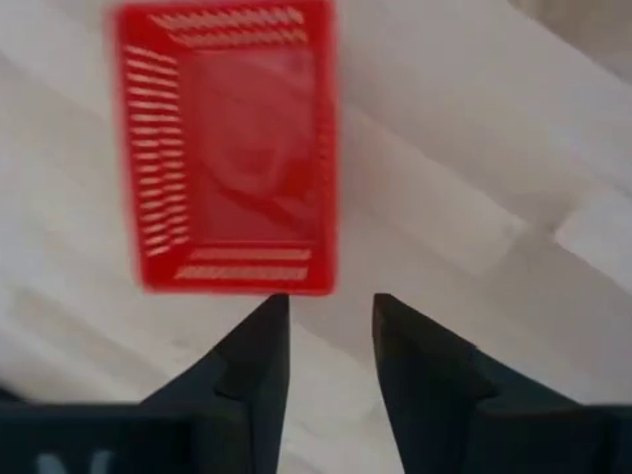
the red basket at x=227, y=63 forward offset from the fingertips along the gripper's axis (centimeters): 19.0
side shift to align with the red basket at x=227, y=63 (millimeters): left 54
